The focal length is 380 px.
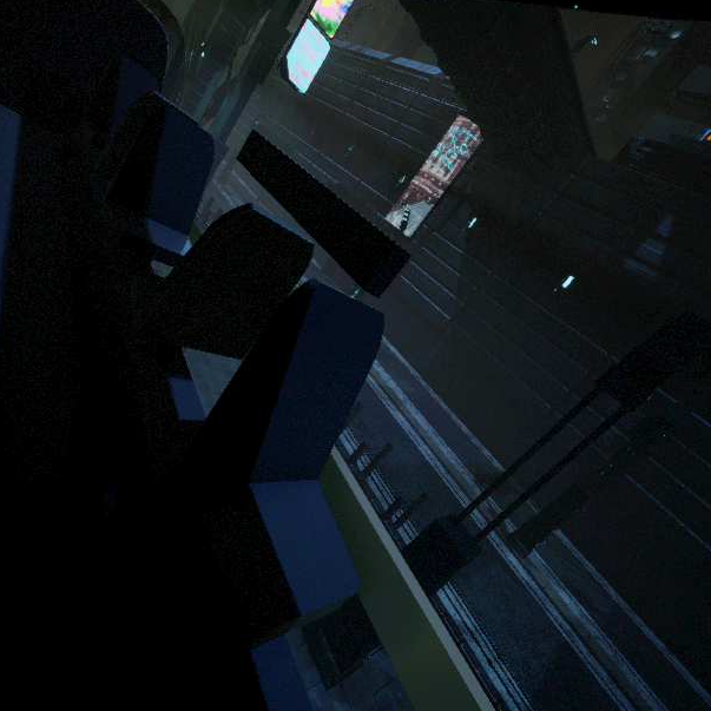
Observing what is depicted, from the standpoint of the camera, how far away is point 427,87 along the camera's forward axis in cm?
2297

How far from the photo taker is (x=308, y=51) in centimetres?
945

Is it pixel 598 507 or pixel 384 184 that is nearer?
pixel 598 507

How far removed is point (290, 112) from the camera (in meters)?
32.3

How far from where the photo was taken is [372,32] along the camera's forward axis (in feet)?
170

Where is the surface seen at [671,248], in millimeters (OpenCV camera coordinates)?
(11205, -3812, 13410)

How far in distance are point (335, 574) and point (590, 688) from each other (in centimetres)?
1012

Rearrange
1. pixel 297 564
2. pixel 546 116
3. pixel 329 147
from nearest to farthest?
1. pixel 297 564
2. pixel 546 116
3. pixel 329 147

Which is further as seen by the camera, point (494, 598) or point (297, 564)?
point (494, 598)

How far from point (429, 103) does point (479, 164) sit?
623 centimetres

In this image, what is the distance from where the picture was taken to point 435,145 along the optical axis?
69.2ft

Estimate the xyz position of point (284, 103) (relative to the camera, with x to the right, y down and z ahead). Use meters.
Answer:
(-6.31, -22.43, 33.25)

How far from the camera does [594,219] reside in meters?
15.1

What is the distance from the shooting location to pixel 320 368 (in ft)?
3.92

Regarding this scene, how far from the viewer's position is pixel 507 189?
1780cm

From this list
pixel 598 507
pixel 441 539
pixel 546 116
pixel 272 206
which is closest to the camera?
pixel 441 539

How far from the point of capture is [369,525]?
1.51 m

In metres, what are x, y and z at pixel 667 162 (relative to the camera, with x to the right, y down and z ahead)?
(12.01, -7.44, 14.50)

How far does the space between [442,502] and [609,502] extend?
7443 millimetres

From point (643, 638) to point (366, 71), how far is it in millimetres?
34227

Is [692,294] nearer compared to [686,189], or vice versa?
[692,294]

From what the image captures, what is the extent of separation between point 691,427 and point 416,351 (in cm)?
1082

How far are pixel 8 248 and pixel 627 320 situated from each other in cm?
1688
